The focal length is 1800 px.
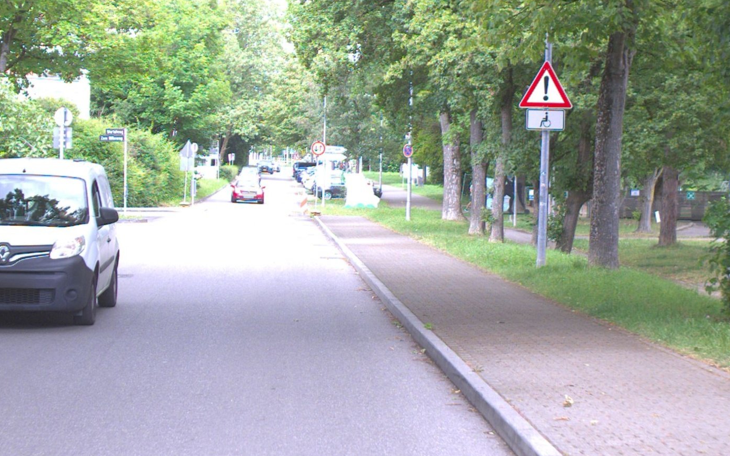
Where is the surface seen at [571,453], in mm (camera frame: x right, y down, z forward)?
(1095, 1190, 9613)

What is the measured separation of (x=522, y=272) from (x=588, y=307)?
7.06m

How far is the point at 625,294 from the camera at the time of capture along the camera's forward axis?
21314 mm

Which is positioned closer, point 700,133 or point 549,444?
point 549,444

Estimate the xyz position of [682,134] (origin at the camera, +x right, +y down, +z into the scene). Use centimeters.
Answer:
(604, -177, 3449)

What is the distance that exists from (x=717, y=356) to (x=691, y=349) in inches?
26.9

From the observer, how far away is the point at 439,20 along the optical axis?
37.1m

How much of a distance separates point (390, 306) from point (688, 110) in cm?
1304

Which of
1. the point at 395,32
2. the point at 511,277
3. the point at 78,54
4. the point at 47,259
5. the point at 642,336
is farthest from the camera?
the point at 78,54

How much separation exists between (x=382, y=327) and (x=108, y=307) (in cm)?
299

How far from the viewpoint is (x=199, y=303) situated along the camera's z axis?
22.9 metres

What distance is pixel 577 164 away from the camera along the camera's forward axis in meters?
38.6

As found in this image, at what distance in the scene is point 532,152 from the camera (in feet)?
120

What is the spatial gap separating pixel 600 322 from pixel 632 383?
5.47m

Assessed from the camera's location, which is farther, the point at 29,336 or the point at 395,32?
the point at 395,32

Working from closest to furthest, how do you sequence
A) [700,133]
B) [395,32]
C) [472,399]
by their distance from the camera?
1. [472,399]
2. [700,133]
3. [395,32]

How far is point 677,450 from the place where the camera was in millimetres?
9774

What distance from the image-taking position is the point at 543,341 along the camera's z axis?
16.7 m

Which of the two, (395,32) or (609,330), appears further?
(395,32)

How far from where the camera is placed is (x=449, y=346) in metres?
16.0

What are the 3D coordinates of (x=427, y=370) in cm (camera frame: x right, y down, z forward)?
(52, 118, 1512)

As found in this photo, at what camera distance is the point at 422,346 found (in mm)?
17294

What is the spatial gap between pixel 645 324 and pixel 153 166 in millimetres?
60206
